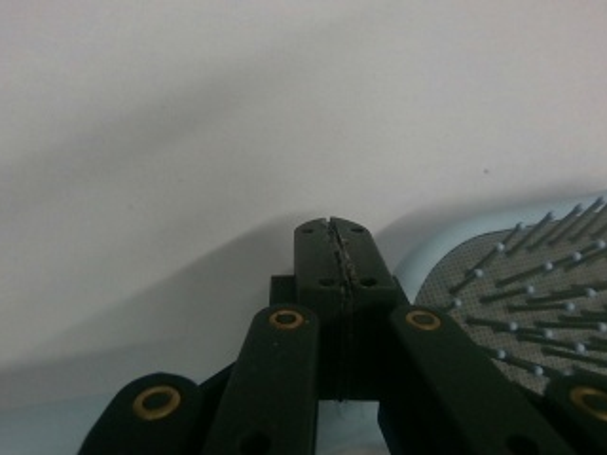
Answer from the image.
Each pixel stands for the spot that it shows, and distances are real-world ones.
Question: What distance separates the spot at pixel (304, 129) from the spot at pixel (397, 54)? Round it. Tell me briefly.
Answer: 0.04 m or so.

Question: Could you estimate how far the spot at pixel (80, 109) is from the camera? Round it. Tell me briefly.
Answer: Around 0.12 m.

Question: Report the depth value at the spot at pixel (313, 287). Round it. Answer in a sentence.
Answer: It's roughly 0.08 m from the lens.

